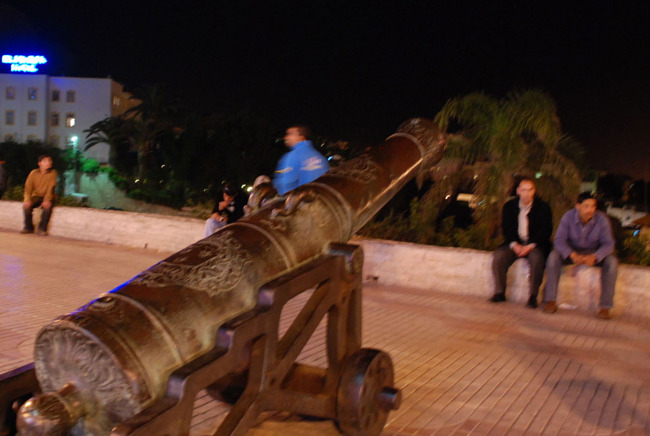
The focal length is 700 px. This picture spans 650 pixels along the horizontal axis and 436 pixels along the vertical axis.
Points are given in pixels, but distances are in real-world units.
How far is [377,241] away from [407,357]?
3.20 m

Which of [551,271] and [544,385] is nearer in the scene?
[544,385]

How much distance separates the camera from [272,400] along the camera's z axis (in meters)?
3.40

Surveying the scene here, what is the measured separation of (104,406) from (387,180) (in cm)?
246

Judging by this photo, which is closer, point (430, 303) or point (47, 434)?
point (47, 434)

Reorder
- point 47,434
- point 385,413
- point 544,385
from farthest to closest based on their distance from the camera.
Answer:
point 544,385
point 385,413
point 47,434

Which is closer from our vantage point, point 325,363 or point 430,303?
point 325,363

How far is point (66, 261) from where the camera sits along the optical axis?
30.7 feet

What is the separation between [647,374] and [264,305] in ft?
11.5

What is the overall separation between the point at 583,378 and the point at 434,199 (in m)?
6.50

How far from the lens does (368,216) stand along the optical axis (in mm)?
4427

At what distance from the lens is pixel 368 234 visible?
10.4 metres

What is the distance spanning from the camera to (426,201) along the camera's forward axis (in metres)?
11.5

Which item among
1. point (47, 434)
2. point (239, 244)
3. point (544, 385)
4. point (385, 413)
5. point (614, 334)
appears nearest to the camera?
point (47, 434)

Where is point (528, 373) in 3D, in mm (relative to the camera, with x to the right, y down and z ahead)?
(1488, 1143, 5289)

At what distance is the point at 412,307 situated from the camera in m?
7.43

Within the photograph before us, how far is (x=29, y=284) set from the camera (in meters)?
7.64

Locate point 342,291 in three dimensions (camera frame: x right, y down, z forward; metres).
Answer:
(0.10, 0.41, 3.95)

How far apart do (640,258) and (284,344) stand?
689 cm

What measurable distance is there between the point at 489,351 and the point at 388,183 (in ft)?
6.77

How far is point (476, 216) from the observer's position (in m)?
11.4

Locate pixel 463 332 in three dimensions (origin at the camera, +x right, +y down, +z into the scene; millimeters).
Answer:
(1245, 1031, 6460)

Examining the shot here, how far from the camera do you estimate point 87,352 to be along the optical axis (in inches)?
103
